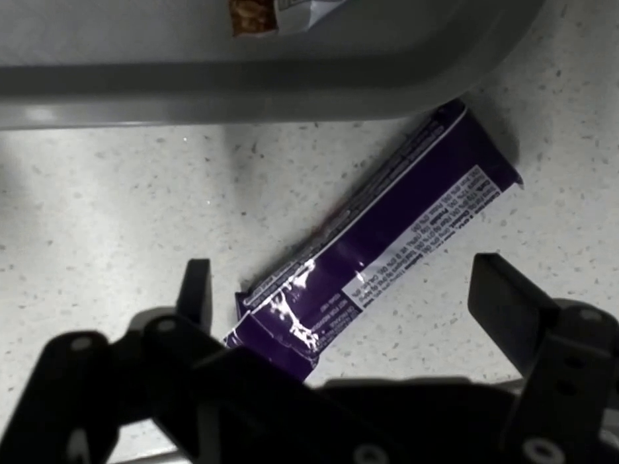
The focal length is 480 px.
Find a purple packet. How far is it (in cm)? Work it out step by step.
Pixel: (384, 233)
Edges: (335, 213), (395, 280)
Apparent size = √((395 − 335)² + (280 − 213)²) = 90 px
Physical size ≈ 3.5 cm
Depth = focal length × physical size ÷ apparent size = 480 × 3.5 ÷ 90 = 18.7 cm
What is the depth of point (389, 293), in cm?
22.1
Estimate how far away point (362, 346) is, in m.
0.232
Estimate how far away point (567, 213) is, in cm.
21.1
